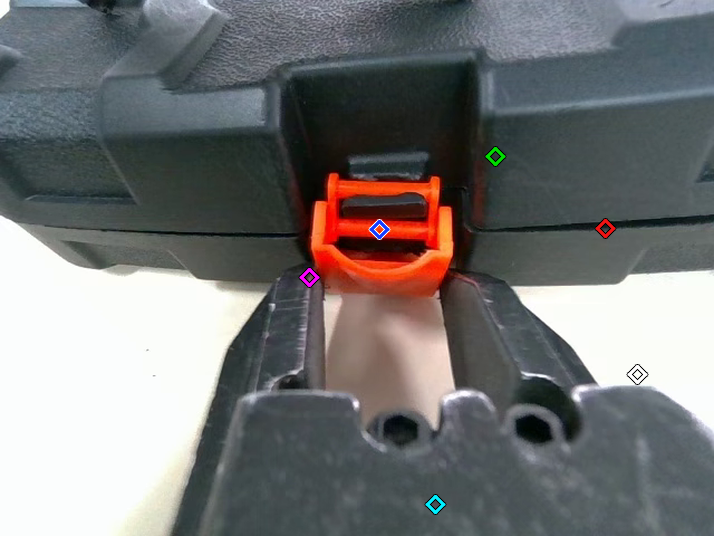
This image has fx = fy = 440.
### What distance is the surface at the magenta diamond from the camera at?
roughly 8.9 centimeters

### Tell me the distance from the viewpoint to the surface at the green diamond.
roughly 7.2 centimeters

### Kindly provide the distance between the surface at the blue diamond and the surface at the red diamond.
roughly 4.2 centimeters

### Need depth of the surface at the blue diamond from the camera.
roughly 8.6 centimeters

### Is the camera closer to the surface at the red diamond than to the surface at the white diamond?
yes

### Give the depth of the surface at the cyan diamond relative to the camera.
roughly 4.8 centimeters

